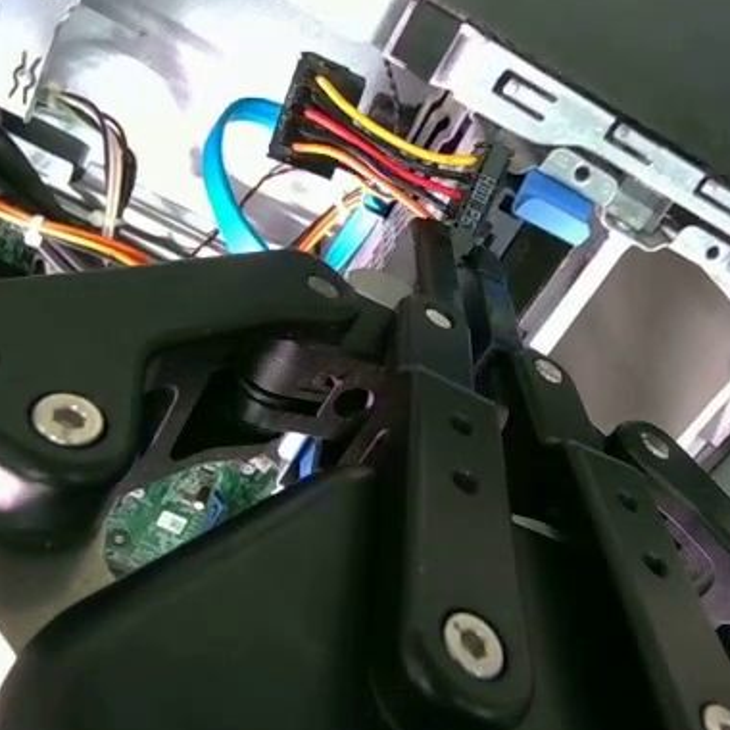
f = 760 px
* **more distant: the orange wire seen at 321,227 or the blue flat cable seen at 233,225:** The orange wire.
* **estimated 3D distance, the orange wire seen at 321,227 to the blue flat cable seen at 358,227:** 2.0 cm.
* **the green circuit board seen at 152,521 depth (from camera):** 38.8 cm.
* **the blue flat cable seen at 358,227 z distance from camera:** 24.5 cm.
